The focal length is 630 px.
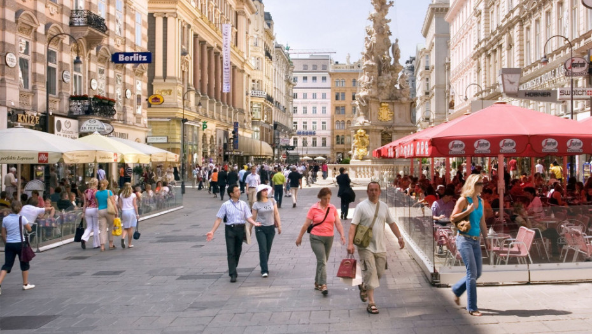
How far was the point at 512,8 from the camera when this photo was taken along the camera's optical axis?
46.0 metres

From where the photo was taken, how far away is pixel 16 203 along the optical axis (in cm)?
977

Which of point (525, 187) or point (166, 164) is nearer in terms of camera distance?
point (525, 187)

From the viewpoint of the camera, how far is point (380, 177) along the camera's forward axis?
123 ft

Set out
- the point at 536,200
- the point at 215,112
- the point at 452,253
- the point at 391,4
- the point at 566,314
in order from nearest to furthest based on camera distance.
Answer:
1. the point at 566,314
2. the point at 452,253
3. the point at 536,200
4. the point at 391,4
5. the point at 215,112

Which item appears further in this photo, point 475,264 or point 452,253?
point 452,253

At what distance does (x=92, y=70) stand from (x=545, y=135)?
83.8 feet

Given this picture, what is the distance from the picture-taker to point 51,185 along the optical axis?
993 inches

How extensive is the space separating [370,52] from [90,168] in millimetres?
21866

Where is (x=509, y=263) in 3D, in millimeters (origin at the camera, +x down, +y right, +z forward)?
(1418, 3152, 9344)

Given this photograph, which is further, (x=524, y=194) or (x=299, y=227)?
(x=299, y=227)

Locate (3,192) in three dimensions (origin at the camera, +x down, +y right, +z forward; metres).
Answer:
(0.61, -7.04, 15.24)

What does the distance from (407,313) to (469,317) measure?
28.9 inches

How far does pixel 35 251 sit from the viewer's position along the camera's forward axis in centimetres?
1376

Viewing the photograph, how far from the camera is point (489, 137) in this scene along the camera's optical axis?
9914 millimetres

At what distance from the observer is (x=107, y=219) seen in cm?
1420

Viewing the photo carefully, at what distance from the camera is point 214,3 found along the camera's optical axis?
2331 inches

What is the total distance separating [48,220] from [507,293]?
33.2 feet

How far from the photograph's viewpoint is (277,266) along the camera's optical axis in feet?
37.7

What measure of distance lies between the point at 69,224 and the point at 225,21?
51.4 m

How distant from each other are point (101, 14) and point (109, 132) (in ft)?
24.1

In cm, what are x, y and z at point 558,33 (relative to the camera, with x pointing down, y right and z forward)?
(-749, 1471, 3547)

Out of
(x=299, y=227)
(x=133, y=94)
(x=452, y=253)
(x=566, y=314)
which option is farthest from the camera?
(x=133, y=94)
